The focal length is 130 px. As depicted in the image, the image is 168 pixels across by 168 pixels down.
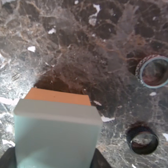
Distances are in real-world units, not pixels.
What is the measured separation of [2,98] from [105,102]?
9.0 centimetres

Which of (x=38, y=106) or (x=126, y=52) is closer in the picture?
(x=38, y=106)

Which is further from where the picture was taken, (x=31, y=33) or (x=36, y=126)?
(x=31, y=33)

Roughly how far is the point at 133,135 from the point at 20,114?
0.095m

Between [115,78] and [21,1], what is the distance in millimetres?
88

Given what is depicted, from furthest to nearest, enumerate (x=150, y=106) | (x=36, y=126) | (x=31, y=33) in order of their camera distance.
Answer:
(x=150, y=106)
(x=31, y=33)
(x=36, y=126)

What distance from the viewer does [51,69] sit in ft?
0.338

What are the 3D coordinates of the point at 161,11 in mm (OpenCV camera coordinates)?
(48, -44, 99)

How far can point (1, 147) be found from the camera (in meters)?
0.124

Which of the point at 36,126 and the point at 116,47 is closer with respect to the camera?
the point at 36,126

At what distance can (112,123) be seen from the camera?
12.5cm

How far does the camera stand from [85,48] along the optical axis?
0.331 feet

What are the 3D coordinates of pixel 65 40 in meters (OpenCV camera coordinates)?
(-0.014, -0.030, 0.097)

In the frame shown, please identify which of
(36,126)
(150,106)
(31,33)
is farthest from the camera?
(150,106)

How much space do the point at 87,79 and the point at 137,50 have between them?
4.0cm

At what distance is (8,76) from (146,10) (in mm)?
111

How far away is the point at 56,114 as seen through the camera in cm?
7.2

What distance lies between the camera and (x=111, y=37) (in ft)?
0.330

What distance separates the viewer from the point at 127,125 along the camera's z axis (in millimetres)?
127

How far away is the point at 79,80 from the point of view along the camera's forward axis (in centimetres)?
10.9

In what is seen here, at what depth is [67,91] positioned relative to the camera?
0.110m

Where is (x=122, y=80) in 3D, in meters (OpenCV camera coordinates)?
(0.028, -0.002, 0.113)
